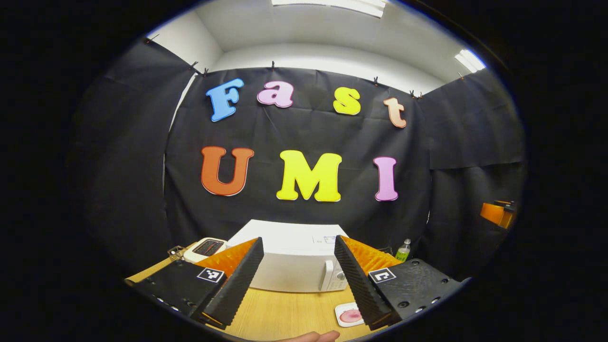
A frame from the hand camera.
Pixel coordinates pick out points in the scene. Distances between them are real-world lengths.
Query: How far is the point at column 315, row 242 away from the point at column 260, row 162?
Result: 0.522 m.
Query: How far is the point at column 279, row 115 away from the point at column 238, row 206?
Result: 0.609 m.
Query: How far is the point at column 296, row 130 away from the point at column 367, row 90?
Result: 0.665 m.
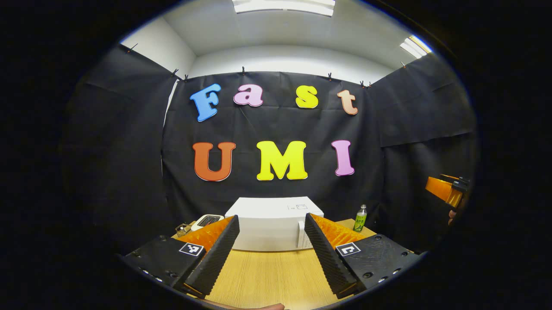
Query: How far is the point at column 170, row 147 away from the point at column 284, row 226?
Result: 0.917 m.
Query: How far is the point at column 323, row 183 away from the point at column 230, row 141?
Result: 0.703 m.
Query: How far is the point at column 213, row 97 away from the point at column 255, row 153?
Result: 0.600 m.
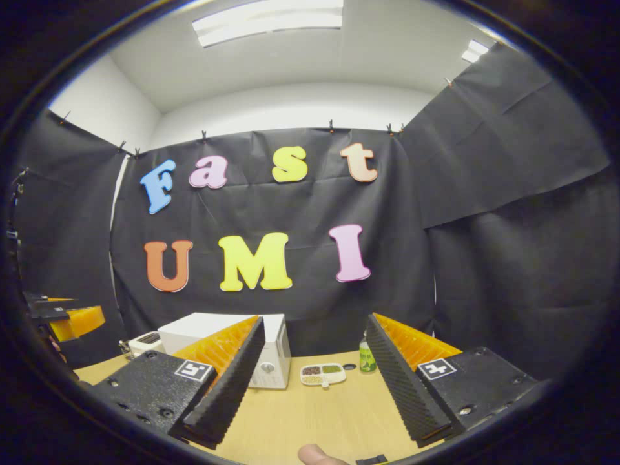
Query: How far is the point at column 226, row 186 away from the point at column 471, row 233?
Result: 1.244 m.
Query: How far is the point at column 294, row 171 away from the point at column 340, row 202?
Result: 0.319 m.
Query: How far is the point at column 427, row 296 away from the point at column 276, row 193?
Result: 1.018 m.
